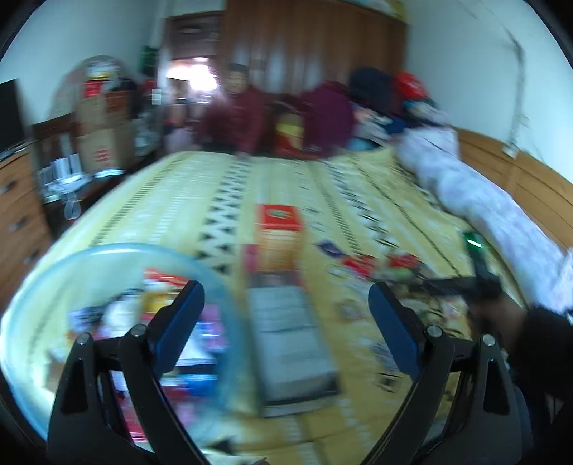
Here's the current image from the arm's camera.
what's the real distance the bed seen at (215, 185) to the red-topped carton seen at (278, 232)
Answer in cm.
About 54.3 centimetres apart.
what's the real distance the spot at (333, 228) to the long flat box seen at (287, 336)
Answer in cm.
About 50.8 centimetres apart.
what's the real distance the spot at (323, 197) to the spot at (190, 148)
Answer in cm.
About 120.8 centimetres apart.
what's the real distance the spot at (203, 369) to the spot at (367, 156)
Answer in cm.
About 149.7 centimetres apart.
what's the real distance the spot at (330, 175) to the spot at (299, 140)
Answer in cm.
About 67.9 centimetres apart.
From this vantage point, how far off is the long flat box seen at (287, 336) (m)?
It's about 0.200 metres away.
